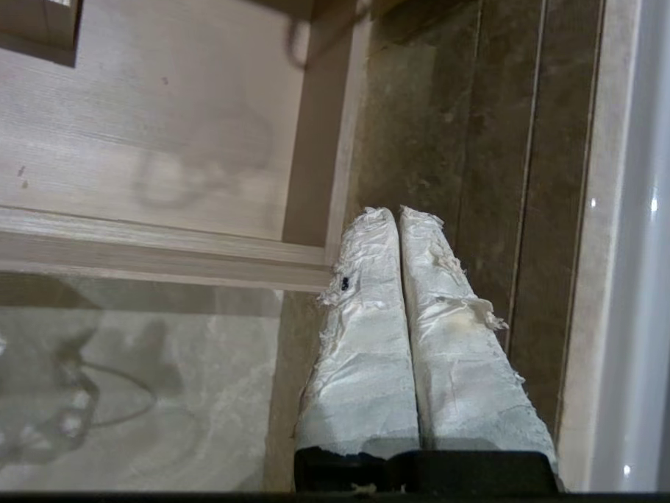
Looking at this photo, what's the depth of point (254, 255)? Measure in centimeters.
I'd estimate 44.7 centimeters.

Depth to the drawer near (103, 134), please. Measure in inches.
The drawer near (103, 134) sits about 19.1 inches away.

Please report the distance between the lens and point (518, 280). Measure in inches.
Around 16.0 inches.

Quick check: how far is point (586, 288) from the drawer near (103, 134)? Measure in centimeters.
roughly 47.0 centimeters

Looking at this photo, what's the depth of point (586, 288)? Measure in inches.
Somewhere near 14.2 inches.

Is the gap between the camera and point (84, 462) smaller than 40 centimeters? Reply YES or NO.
NO

